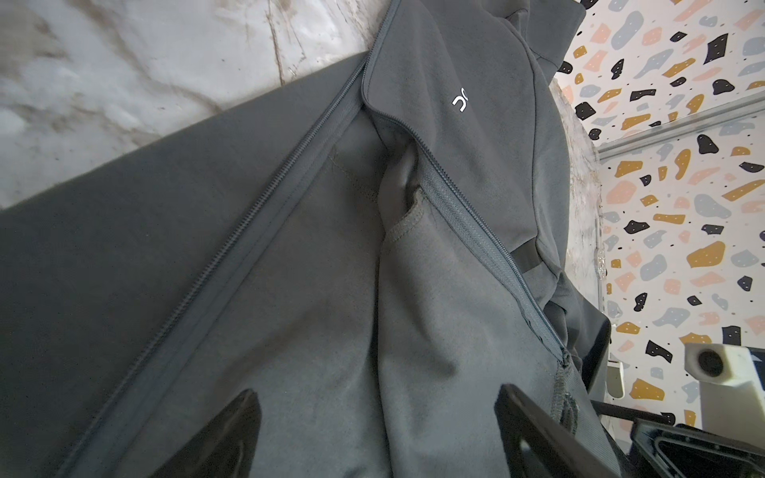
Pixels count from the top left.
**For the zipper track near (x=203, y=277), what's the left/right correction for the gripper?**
left by 8.1 centimetres

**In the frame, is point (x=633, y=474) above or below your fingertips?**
below

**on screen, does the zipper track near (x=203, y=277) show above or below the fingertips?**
above

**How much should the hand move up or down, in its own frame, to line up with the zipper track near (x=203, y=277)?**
up by 2.1 centimetres

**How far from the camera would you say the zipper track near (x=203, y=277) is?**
12.6 centimetres

